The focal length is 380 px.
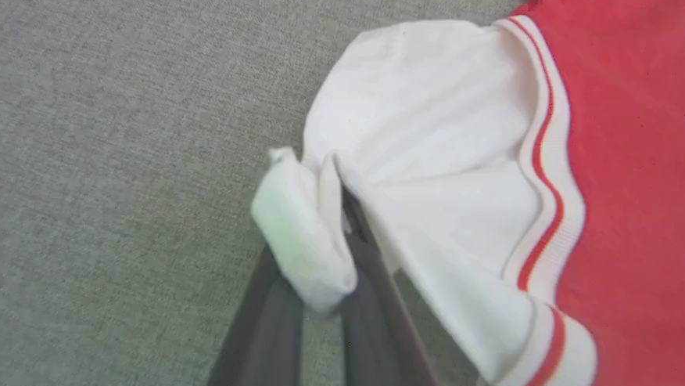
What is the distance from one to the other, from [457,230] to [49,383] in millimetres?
132

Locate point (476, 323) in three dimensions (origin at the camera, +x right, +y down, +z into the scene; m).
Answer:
(0.038, 0.037, 0.117)

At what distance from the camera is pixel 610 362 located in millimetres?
133

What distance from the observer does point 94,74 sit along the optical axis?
4.94 inches

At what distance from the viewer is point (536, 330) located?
0.12m

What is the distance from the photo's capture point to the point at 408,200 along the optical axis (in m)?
0.12

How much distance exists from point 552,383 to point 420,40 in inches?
4.68

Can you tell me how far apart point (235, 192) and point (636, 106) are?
164 mm

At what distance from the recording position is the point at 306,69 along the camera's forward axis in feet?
0.46

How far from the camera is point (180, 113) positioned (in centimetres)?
12.8

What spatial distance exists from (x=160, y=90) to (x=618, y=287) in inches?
6.91

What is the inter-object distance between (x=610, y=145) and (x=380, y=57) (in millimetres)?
97

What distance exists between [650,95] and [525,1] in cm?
6.6

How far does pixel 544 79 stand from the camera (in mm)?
150

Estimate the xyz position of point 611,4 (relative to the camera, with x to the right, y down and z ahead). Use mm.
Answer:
(127, -89, 181)

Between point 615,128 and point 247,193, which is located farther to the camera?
point 615,128

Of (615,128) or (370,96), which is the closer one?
(370,96)

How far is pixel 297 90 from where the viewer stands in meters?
0.14

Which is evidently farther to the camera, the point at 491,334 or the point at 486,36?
the point at 486,36

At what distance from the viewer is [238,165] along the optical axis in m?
0.13

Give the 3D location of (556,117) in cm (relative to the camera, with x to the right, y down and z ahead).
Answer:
(8.0, -2.9, 14.9)
